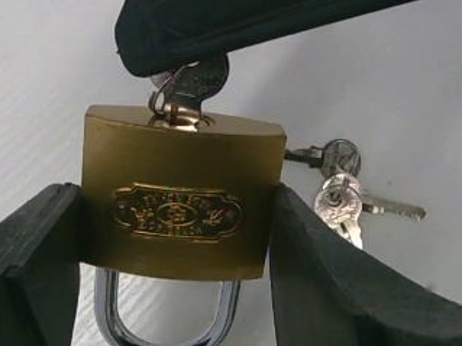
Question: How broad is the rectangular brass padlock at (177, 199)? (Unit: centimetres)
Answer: Looks like 4.6 cm.

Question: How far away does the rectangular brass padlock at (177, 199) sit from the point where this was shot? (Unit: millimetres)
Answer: Depth: 128 mm.

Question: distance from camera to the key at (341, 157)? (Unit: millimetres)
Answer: Roughly 243 mm.

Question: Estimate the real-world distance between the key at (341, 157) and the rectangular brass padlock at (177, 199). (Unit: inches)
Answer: Just about 5.2 in.

